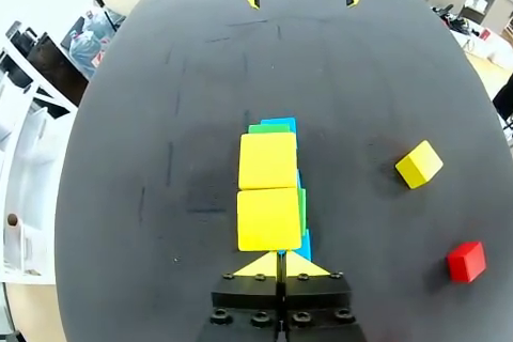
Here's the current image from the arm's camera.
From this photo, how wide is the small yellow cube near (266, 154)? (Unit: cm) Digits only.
3.0
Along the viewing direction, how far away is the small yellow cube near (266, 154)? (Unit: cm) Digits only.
11.9
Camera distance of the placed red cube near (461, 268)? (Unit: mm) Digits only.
147
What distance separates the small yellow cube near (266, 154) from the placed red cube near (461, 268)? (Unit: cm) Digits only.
21.0
